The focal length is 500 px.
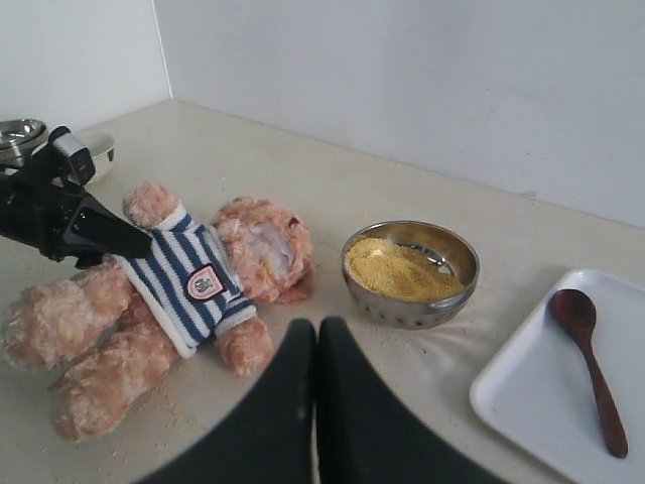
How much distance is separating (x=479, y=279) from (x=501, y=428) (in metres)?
0.20

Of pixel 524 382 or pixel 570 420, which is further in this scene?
pixel 524 382

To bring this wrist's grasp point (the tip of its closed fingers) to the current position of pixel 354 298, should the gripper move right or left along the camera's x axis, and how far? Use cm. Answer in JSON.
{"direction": "right", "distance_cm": 3.5}

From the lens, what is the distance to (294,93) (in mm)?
919

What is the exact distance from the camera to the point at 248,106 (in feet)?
3.35

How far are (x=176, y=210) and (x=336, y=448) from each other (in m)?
0.45

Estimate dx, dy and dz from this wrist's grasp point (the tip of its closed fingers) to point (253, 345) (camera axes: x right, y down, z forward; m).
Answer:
(-0.062, 0.085, 0.346)

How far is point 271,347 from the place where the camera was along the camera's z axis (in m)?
0.48

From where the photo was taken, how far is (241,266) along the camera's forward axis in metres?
0.48

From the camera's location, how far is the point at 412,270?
537 millimetres

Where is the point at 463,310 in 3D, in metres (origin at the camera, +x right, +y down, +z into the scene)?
(0.154, 0.097, 0.540)

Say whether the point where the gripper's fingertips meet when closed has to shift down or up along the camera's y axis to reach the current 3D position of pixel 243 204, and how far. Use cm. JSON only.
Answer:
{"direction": "up", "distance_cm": 5.0}

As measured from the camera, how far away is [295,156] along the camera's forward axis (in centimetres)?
88.5

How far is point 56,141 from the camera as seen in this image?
1.331 ft

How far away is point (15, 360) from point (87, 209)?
0.13 meters

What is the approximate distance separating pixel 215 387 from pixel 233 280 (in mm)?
101

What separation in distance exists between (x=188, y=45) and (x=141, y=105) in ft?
0.58

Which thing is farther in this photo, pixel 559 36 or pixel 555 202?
pixel 555 202

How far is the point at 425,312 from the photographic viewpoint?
0.46m

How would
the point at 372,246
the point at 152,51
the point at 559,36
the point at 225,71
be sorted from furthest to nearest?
1. the point at 152,51
2. the point at 225,71
3. the point at 559,36
4. the point at 372,246

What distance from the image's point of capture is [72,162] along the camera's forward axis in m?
0.40

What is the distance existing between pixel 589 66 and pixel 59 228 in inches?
23.57

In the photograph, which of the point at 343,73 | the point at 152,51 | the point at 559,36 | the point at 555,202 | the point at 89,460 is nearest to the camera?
the point at 89,460

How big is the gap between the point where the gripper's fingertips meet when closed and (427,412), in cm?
35.5

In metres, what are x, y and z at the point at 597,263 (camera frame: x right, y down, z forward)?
(0.330, 0.051, 0.597)

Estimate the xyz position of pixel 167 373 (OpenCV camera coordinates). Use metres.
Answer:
(-0.147, 0.147, 0.481)

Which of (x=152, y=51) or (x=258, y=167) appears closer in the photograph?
(x=258, y=167)
